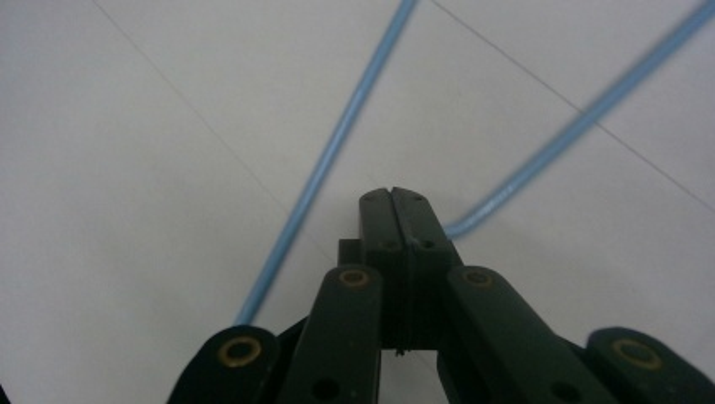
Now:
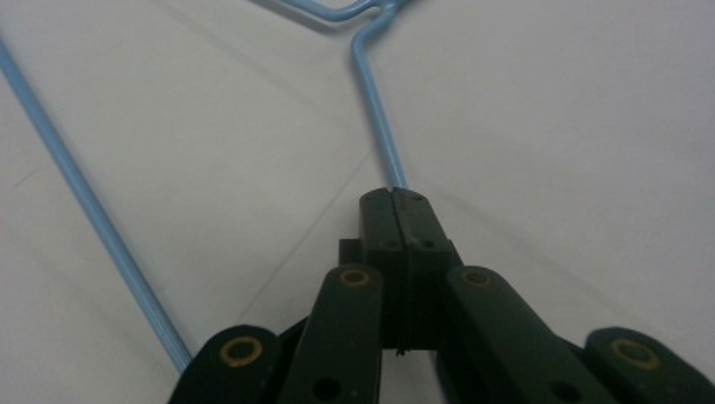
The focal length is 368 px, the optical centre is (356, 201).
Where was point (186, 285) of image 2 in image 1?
hidden
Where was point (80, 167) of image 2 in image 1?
hidden
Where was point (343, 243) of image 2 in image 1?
on the gripper
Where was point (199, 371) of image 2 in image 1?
on the gripper
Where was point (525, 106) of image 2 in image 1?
out of view
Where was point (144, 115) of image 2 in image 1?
[488, 180]
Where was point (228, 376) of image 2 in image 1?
on the gripper
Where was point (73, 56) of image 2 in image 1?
[407, 103]
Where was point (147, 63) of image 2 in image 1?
[489, 121]
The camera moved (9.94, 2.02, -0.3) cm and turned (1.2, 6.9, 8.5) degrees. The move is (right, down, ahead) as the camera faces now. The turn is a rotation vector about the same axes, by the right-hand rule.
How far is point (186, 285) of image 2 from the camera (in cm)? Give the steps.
Same point in image 1: hidden, so can't triangulate
Depth ≈ 11.1 cm
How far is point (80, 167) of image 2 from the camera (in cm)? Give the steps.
Same point in image 1: hidden, so can't triangulate
Depth ≈ 12.1 cm
